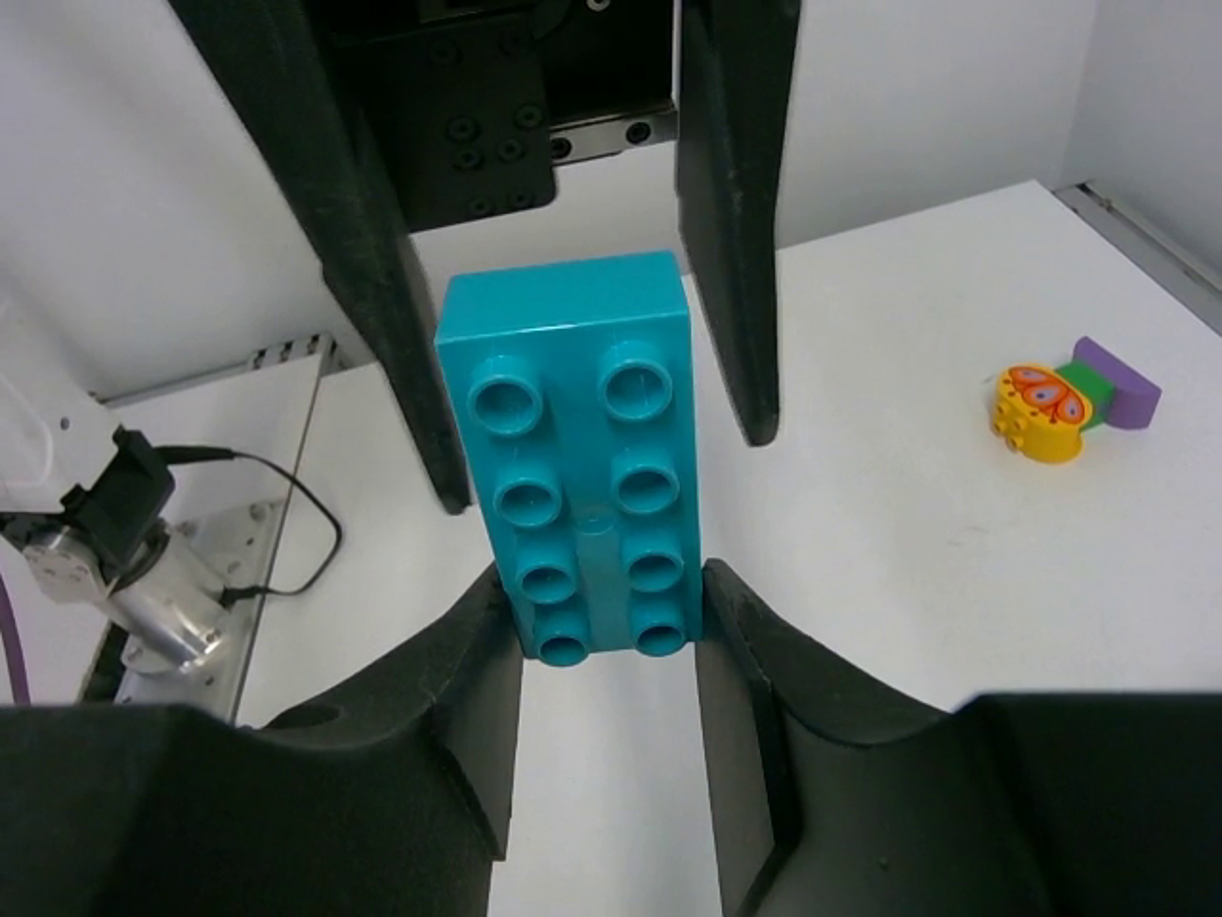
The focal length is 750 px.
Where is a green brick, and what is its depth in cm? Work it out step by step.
Location: (1096, 390)
Endpoints: (1077, 363), (1102, 416)
Apparent span = sqrt((1102 - 1077)**2 + (416 - 363)**2) = 59 px
True span ~ 3.7 cm
Distance = focal length * true span / apparent span = 750 * 3.7 / 59 = 47.0 cm
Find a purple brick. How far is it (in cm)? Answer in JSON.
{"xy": [1135, 400], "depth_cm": 45.1}
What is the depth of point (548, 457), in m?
0.103
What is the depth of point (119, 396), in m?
0.820
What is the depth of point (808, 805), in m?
0.062
